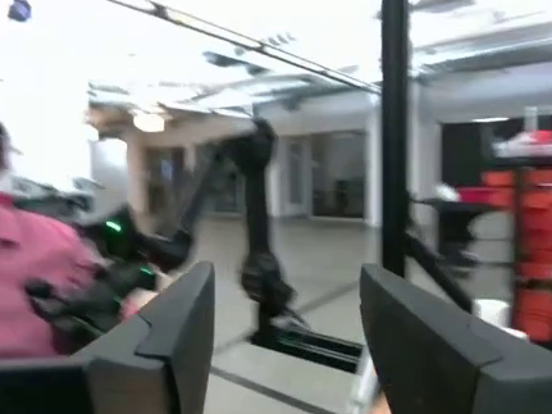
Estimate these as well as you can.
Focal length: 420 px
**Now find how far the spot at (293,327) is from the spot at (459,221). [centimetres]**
329.2 cm

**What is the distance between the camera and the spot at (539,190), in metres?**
2.209 m

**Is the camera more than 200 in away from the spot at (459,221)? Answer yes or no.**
no

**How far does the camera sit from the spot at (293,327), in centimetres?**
75.3 cm

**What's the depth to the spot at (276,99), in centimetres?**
550.9 cm

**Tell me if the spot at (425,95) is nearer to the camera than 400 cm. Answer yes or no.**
no

